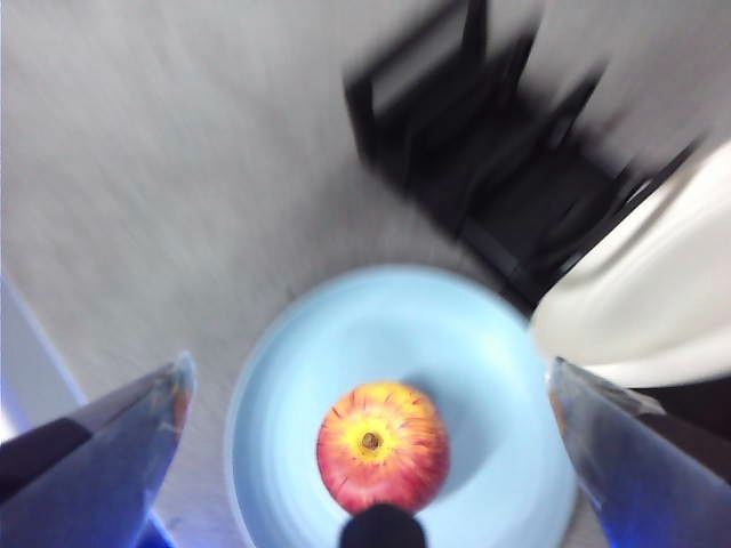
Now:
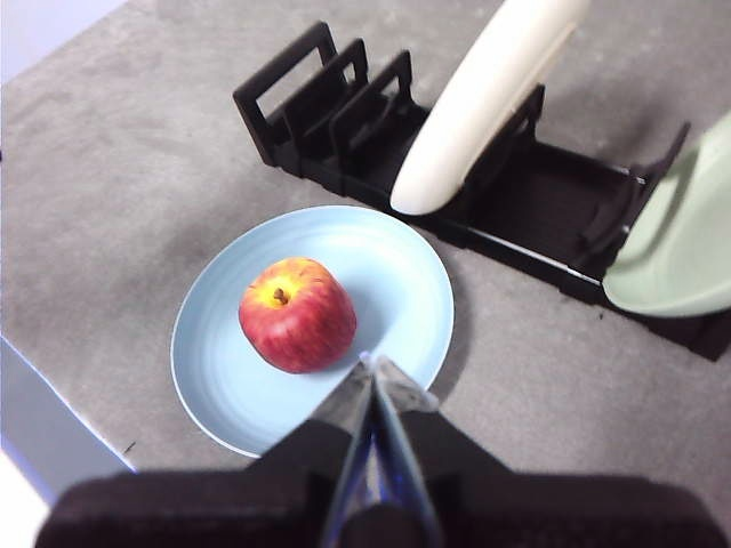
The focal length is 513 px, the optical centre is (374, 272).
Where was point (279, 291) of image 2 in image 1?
[370, 436]
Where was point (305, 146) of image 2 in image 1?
[419, 169]
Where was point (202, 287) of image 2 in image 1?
[271, 351]
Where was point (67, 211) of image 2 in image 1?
[119, 174]
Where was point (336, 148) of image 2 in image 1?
[464, 204]
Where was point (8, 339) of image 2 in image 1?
[47, 339]
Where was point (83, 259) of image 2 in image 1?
[135, 251]
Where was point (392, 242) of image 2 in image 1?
[510, 343]
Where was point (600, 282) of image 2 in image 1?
out of view
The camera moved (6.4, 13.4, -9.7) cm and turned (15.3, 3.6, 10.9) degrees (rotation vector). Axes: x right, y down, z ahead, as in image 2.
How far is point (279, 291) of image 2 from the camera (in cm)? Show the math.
In image 1: (370, 436)
Lens distortion: small
Corrected for the turn = (370, 436) rotated by (-15.3, -3.6, -10.9) degrees = (385, 605)
Disparity in y = 605 - 291 = 314 px
Pixels from centre = 605 - 272 = 333 px
Depth = (focal length * move down - pixels from centre * move ahead) / disparity = (513 * 13.4 - 333 * (-9.7)) / 314 = (6874.2 - (-3230.1)) / 314 = 10104.3 / 314 = 32.2 cm
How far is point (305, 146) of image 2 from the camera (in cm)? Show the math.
In image 1: (419, 169)
Lens distortion: small
Corrected for the turn = (419, 169) rotated by (-15.3, -3.6, -10.9) degrees = (379, 303)
Disparity in y = 303 - 146 = 157 px
Pixels from centre = 303 - 272 = 31 px
Depth = (focal length * move down - pixels from centre * move ahead) / disparity = (513 * 13.4 - 31 * (-9.7)) / 157 = (6874.2 - (-300.7)) / 157 = 7174.9 / 157 = 45.7 cm
